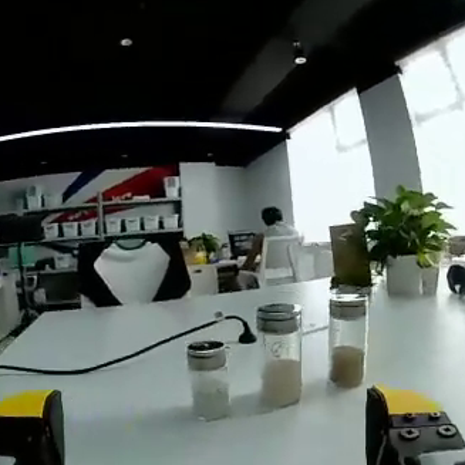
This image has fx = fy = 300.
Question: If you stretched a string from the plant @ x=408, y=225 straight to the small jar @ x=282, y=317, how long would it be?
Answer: Around 0.735 m

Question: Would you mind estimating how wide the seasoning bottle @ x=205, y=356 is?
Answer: Around 0.041 m

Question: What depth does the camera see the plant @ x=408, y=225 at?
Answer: Around 0.799 m

